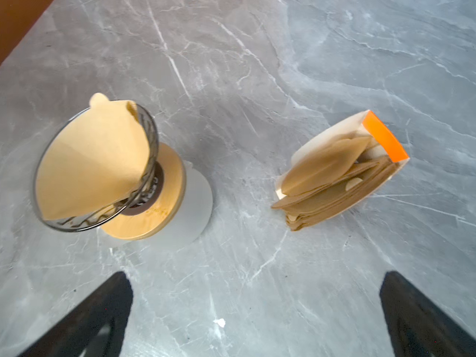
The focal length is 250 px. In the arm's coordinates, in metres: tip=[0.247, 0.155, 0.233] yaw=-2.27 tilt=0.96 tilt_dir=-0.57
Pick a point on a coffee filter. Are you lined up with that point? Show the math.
Coffee filter: at (93, 161)
Going straight down, the gripper lands at: (290, 281)
Gap right in the image ≈ -0.175 m
Gap up in the image ≈ 0.096 m
Image right, in the arm's axes = (cos(yaw), sin(yaw)) = (cos(-2.27), sin(-2.27)) = (-0.644, -0.765)
Image up, in the arm's axes = (-sin(yaw), cos(yaw)) = (0.765, -0.644)
Move = gap right × image right + gap up × image up = -0.175 × (-0.644, -0.765) + 0.096 × (0.765, -0.644) = (0.186, 0.072) m
New position = tip + move = (0.247, 0.155) + (0.186, 0.072) = (0.433, 0.227) m
Length of the move = √(0.186² + 0.072²) = 0.199 m
Lined up (within 0.02 m)? 0.199 ≥ 0.02, so no
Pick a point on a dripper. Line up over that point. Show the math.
Dripper: at (154, 142)
Going straight down, the gripper lands at: (290, 281)
Gap right in the image ≈ -0.095 m
Gap up in the image ≈ 0.095 m
Image right, in the arm's axes = (cos(yaw), sin(yaw)) = (cos(-2.27), sin(-2.27)) = (-0.644, -0.765)
Image up, in the arm's axes = (-sin(yaw), cos(yaw)) = (0.765, -0.644)
Move = gap right × image right + gap up × image up = -0.095 × (-0.644, -0.765) + 0.095 × (0.765, -0.644) = (0.134, 0.011) m
New position = tip + move = (0.247, 0.155) + (0.134, 0.011) = (0.381, 0.166) m
Length of the move = √(0.134² + 0.011²) = 0.134 m
Already lined up (within 0.02 m)? 0.134 ≥ 0.02, so no
